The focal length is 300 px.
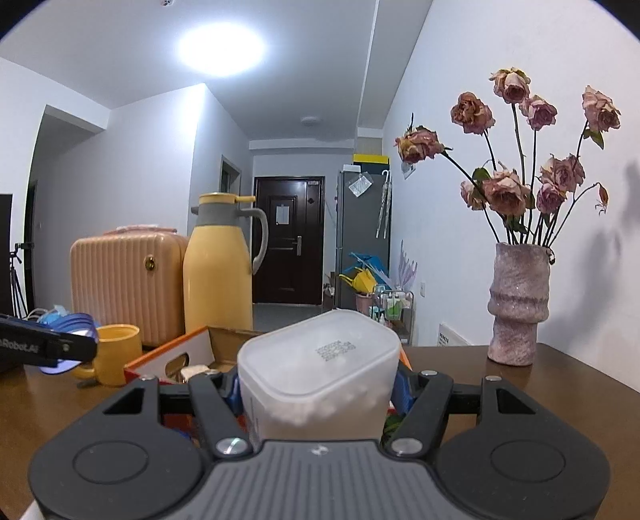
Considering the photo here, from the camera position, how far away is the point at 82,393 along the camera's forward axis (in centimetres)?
32.0

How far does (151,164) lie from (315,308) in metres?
3.133

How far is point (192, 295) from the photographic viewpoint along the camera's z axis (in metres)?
0.522

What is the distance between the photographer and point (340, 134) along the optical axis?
407.0 centimetres

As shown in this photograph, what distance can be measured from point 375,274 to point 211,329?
216.6 cm

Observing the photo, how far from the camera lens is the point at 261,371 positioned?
9.1 cm

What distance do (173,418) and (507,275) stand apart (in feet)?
1.922

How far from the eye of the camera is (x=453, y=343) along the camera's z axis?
4.224ft

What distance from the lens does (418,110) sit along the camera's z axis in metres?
1.820

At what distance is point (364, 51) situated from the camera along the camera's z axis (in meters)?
2.009

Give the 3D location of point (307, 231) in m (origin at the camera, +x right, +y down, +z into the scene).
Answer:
(-0.219, -0.922, 4.700)

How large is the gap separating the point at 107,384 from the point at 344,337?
44.8cm

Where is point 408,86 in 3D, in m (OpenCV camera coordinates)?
(0.734, -1.701, 2.000)

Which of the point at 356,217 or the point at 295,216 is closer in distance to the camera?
the point at 356,217

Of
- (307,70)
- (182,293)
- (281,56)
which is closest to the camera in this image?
(182,293)

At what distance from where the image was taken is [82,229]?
8.649 feet

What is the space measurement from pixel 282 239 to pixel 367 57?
10.336ft

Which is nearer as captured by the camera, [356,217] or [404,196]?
[404,196]

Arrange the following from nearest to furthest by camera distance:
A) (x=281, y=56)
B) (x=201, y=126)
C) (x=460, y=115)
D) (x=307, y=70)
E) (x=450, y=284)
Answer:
(x=460, y=115), (x=450, y=284), (x=281, y=56), (x=307, y=70), (x=201, y=126)

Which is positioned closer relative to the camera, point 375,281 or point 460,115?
point 460,115

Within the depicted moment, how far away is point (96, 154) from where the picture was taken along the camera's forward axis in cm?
253.8

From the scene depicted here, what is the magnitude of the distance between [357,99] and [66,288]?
13.890ft

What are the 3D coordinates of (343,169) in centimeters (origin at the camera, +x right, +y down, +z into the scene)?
(24.1, -127.2, 299.5)
